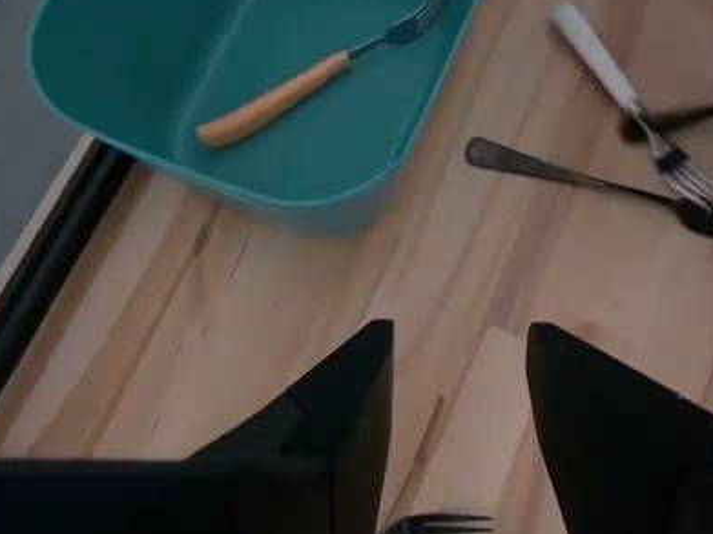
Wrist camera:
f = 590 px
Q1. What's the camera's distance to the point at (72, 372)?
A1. approx. 37.2 centimetres

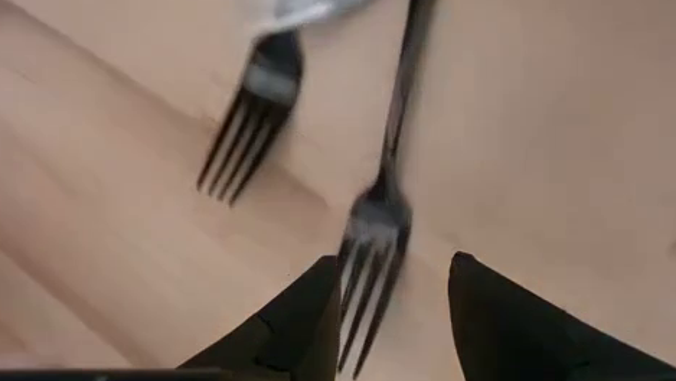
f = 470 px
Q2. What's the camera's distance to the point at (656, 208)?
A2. approx. 13.8 centimetres

